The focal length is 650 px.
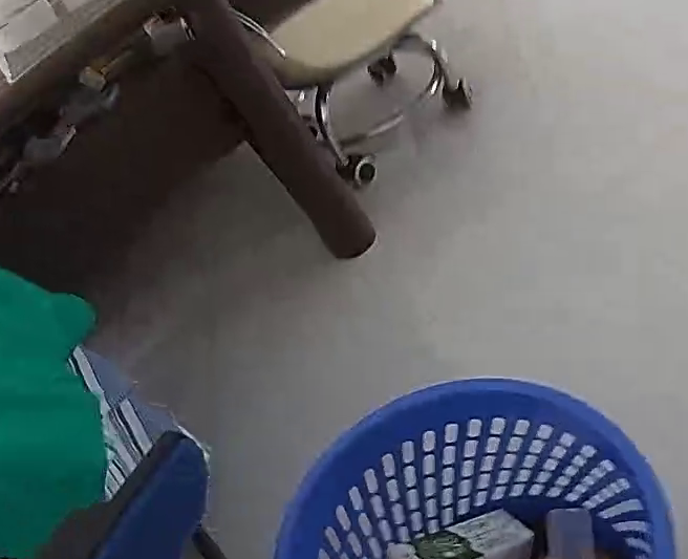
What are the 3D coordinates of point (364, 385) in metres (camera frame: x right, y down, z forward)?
(0.023, 0.129, 0.783)

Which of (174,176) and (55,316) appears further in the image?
(174,176)

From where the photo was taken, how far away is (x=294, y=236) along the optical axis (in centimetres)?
103.2

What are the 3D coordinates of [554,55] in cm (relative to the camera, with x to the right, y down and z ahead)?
(37.5, -41.4, 108.6)

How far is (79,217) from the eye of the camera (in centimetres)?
104.5

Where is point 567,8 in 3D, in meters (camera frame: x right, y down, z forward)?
(0.441, -0.558, 1.178)

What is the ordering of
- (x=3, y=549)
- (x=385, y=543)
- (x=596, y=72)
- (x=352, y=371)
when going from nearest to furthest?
(x=3, y=549)
(x=385, y=543)
(x=352, y=371)
(x=596, y=72)

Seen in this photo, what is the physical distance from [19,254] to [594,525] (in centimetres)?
97.5

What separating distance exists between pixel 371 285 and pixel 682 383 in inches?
17.07

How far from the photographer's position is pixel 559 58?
1074 mm

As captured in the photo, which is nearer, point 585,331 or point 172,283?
point 585,331

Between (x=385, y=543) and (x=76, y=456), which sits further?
(x=385, y=543)

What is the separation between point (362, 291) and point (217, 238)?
34.7 cm

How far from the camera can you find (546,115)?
0.975 metres

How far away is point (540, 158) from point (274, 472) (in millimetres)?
582

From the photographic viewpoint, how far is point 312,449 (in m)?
0.754

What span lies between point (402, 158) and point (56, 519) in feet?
2.740

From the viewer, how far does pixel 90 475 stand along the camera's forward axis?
351 millimetres

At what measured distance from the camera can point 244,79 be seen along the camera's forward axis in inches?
29.88

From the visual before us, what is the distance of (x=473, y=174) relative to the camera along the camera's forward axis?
3.123 ft

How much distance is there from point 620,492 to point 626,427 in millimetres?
238

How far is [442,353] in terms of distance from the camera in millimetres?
765

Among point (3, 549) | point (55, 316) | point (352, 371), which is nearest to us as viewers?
point (3, 549)
